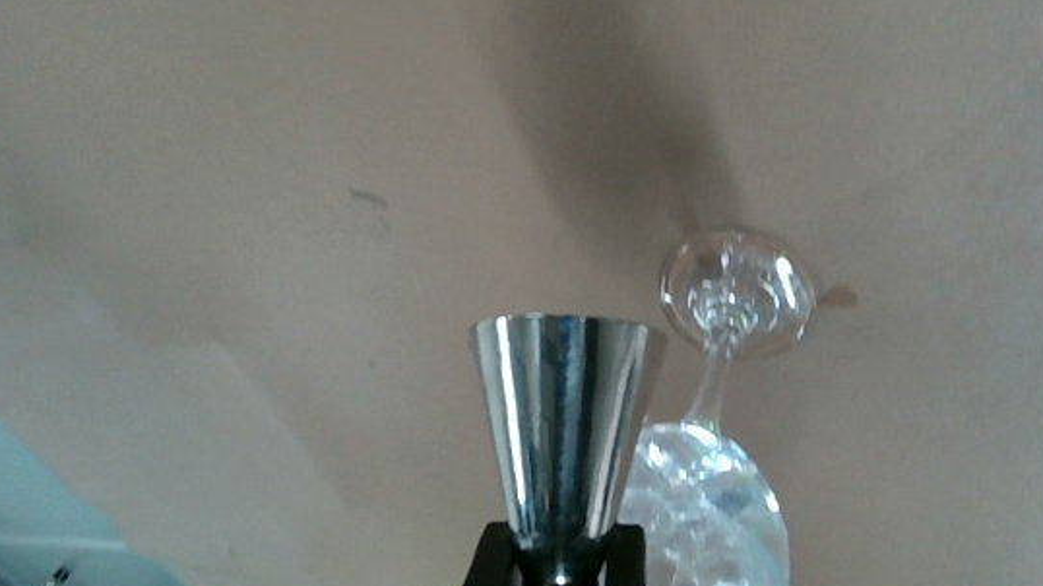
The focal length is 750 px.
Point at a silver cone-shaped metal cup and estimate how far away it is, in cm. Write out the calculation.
Position in the image: (567, 377)
Edge pixels: (568, 317), (568, 583)
Apparent span = 583 - 317 = 266 px
Real span ≈ 5.0 cm
Distance = focal length * real span / apparent span = 750 * 5.0 / 266 = 14.1 cm
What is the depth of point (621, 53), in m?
0.284
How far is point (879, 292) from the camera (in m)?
0.314
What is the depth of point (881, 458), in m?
0.372
